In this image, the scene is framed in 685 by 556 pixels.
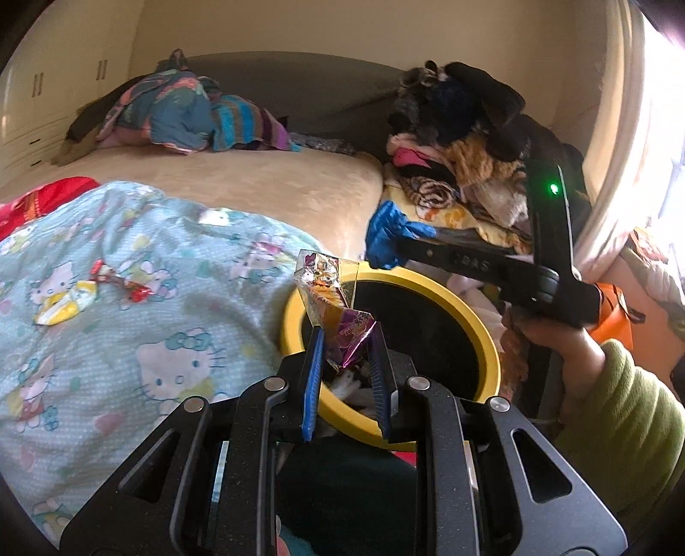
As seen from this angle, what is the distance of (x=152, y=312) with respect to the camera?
24.1 cm

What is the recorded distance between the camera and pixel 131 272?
277 mm

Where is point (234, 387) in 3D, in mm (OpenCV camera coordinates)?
(-97, 103, 206)

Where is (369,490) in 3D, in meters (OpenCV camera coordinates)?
(0.020, 0.165, 0.148)

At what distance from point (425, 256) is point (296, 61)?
5.702 feet

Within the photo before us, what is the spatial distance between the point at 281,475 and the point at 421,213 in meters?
0.978

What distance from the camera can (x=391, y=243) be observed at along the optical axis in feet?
0.787

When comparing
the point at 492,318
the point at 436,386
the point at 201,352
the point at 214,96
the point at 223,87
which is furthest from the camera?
the point at 223,87

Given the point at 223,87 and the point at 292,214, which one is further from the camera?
the point at 223,87

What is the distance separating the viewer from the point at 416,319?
1.286 feet

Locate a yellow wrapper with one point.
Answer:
(64, 303)

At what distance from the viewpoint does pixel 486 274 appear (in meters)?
0.152

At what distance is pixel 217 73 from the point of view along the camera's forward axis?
4.334ft

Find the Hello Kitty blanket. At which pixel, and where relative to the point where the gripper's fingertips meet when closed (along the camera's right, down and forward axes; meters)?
(129, 342), offset (-0.215, 0.036, 0.063)

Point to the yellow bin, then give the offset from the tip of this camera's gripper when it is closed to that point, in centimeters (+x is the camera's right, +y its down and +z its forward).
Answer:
[296, 312], offset (-4.9, 0.8, 14.5)

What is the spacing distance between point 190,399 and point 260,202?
22.24 inches

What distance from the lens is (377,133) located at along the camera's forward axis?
1.370 m

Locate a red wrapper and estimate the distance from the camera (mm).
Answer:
(129,286), 251 mm

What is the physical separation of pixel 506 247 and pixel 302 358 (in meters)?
1.115

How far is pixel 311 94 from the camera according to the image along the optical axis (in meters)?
1.325

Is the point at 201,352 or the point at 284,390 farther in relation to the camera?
the point at 201,352
